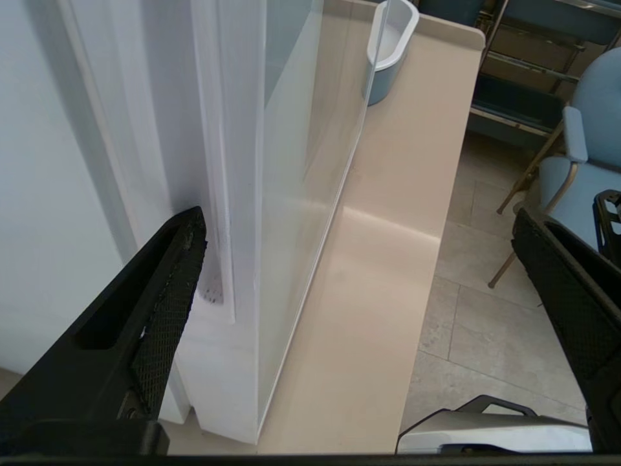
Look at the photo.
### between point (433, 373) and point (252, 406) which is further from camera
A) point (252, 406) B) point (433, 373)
B

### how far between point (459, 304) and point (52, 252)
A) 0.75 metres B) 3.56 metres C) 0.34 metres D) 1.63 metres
D

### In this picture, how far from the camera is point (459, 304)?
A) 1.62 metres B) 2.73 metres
A

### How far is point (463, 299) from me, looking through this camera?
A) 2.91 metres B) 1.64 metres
B

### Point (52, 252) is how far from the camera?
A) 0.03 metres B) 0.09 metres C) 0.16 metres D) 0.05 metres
C

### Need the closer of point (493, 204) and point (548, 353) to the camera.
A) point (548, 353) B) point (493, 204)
A

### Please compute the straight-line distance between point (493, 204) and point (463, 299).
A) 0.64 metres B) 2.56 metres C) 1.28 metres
A

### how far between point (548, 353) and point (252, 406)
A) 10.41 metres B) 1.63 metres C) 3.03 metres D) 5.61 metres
B

